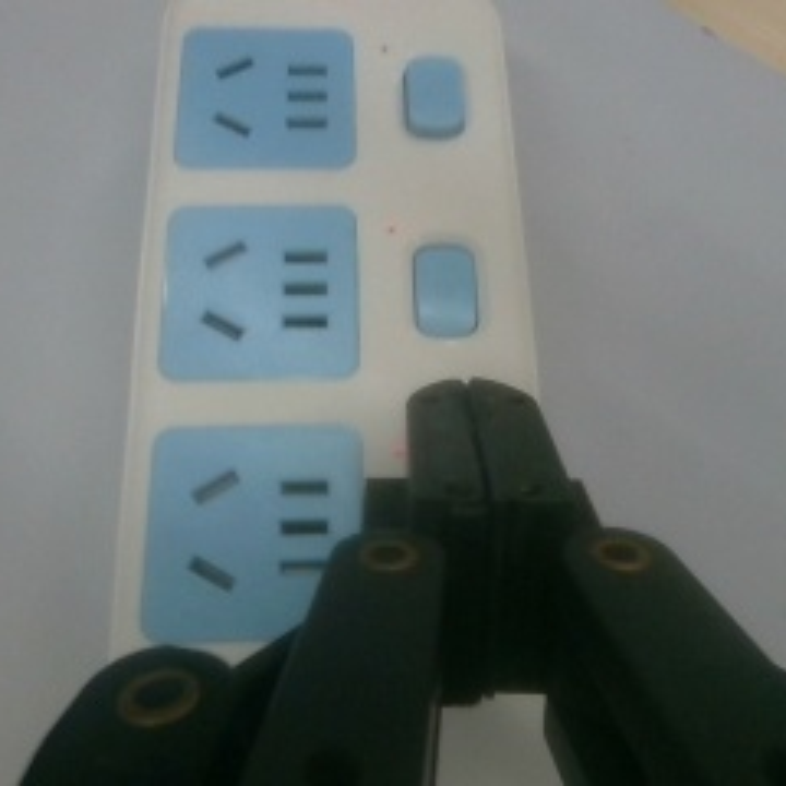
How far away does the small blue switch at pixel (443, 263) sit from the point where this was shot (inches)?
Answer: Around 5 in
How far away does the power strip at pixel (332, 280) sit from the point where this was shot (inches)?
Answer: Around 5 in
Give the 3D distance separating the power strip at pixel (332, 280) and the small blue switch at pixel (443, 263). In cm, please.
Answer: Around 2 cm
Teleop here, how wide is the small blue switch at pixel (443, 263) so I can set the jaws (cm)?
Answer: Around 1 cm
